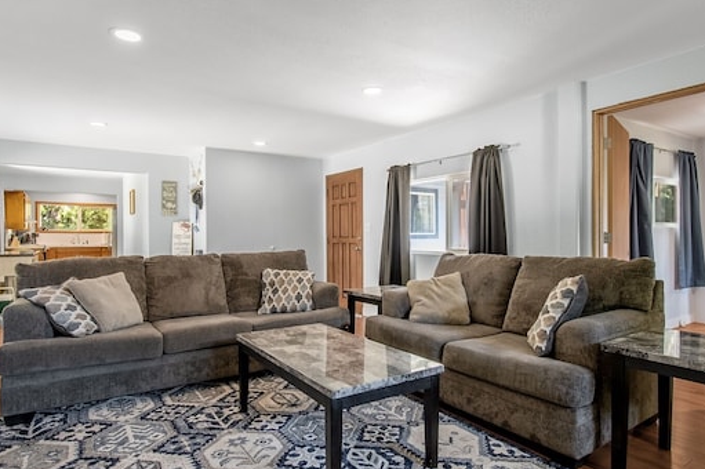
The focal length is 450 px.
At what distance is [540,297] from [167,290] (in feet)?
9.09

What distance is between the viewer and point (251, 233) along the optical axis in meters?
6.41

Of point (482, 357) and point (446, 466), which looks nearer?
point (446, 466)

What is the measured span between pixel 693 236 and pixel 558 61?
333cm

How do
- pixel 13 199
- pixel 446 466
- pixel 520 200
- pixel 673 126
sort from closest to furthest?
pixel 446 466 → pixel 520 200 → pixel 673 126 → pixel 13 199

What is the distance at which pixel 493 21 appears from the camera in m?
2.46

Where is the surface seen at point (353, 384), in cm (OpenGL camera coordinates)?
(1, -61, -184)

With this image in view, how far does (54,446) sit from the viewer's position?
2.34 m

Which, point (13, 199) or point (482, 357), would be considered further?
point (13, 199)

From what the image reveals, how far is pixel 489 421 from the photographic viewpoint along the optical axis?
243 centimetres

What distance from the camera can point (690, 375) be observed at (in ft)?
5.78

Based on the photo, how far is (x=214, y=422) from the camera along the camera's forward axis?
259 cm

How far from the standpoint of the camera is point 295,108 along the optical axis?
163 inches

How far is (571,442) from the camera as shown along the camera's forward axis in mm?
2023

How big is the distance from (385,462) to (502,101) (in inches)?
122

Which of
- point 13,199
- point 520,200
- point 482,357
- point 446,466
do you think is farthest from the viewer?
point 13,199

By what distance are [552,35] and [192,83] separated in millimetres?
2530

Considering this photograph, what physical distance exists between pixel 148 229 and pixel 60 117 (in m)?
2.23

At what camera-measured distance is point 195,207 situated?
638 cm

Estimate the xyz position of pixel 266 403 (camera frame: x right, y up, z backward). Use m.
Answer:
(-0.55, -1.08, -2.89)

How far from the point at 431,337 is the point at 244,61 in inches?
85.8

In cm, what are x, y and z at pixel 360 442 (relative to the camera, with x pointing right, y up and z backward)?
(4, -107, -232)

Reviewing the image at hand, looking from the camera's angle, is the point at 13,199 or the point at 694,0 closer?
the point at 694,0
